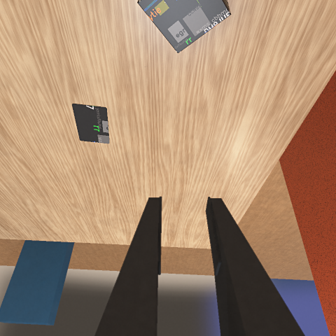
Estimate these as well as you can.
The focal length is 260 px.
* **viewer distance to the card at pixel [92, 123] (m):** 0.426
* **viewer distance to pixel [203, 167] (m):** 0.518
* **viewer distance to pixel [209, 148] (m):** 0.470
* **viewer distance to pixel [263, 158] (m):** 0.489
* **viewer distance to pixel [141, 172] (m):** 0.538
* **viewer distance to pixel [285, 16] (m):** 0.286
